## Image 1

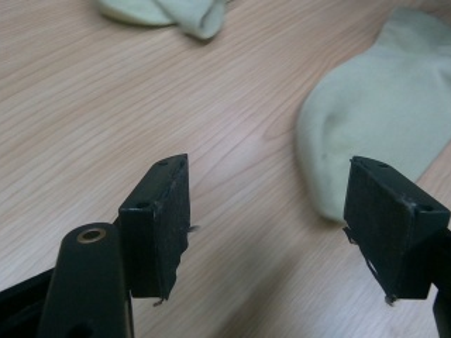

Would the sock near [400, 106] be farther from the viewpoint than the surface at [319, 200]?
yep
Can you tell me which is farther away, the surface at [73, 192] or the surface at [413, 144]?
the surface at [413, 144]
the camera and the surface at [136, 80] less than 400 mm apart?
yep
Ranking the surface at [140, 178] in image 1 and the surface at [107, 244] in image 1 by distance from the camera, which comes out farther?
the surface at [140, 178] in image 1
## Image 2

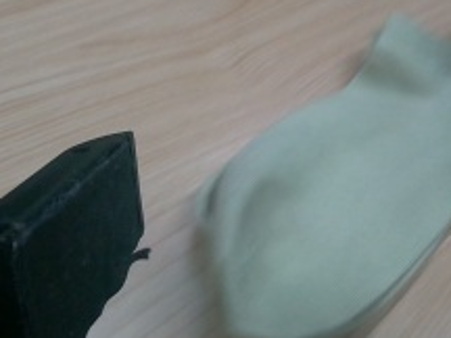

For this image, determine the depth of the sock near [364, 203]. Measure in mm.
approximately 175 mm
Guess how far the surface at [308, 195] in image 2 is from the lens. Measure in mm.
approximately 166 mm
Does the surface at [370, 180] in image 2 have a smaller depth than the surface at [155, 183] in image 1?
nope
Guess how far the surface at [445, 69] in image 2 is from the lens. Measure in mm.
approximately 208 mm
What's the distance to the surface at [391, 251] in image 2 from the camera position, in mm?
approximately 164 mm
